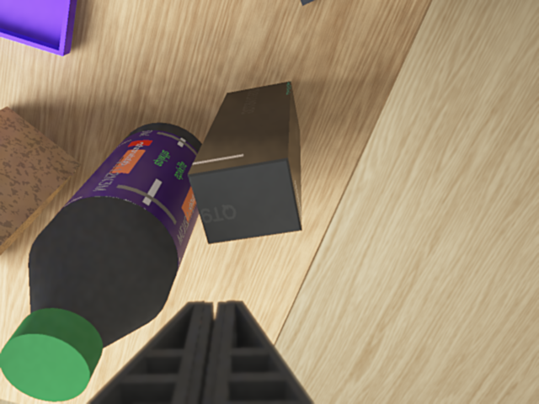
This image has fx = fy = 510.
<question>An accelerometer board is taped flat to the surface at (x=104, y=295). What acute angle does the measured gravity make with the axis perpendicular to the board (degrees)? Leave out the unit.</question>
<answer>63</answer>
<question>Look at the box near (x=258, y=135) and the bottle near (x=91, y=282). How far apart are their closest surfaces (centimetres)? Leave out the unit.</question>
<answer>2.1</answer>
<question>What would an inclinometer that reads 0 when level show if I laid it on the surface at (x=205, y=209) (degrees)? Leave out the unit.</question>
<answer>0</answer>
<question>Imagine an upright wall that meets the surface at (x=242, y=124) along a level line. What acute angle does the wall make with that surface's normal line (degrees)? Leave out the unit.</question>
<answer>90</answer>
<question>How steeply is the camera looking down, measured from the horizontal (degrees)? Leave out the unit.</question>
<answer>63</answer>
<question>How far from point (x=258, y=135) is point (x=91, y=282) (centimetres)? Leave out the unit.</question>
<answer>8.9</answer>
